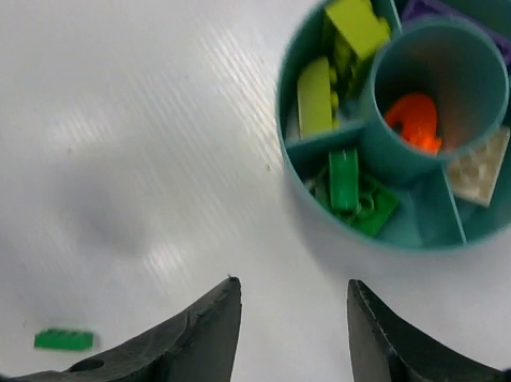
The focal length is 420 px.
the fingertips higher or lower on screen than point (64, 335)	higher
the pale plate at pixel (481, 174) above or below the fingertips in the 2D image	above
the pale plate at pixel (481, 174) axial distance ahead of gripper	111 millimeters
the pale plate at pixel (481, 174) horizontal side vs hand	right
